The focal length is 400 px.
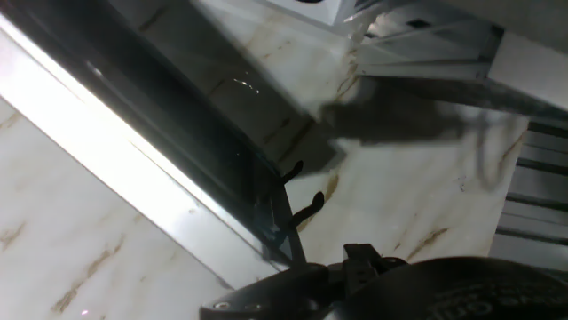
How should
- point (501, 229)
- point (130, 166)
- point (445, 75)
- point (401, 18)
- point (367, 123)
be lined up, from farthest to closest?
1. point (501, 229)
2. point (367, 123)
3. point (401, 18)
4. point (445, 75)
5. point (130, 166)

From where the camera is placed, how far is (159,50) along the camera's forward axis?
0.427 meters

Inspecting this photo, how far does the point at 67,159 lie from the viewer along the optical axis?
44.4 cm

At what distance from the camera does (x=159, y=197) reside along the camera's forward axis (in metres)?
0.184

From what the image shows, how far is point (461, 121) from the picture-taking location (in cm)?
47.6

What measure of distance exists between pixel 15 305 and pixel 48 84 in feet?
1.416

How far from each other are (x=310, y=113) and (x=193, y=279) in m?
0.244

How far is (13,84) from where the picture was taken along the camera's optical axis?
16.5cm

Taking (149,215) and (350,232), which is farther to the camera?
(350,232)

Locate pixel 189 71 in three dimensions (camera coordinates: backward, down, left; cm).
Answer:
(-43.5, -9.7, 10.9)

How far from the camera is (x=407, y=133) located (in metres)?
0.474

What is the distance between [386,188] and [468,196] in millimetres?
104

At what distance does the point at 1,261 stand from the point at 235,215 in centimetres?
41.9

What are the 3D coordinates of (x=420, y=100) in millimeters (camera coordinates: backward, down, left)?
(-466, -71, -151)

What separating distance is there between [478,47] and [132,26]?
1.150 ft

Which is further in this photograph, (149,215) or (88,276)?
(88,276)

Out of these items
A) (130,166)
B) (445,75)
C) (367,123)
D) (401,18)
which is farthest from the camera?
(367,123)

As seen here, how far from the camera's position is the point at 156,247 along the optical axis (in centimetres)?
47.4

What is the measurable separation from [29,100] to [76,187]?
12.47 inches

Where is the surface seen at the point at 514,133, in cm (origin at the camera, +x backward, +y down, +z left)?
(-48.6, -3.3, -27.0)

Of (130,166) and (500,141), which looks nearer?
(130,166)

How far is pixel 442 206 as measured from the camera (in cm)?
49.8

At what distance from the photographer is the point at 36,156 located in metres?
0.440
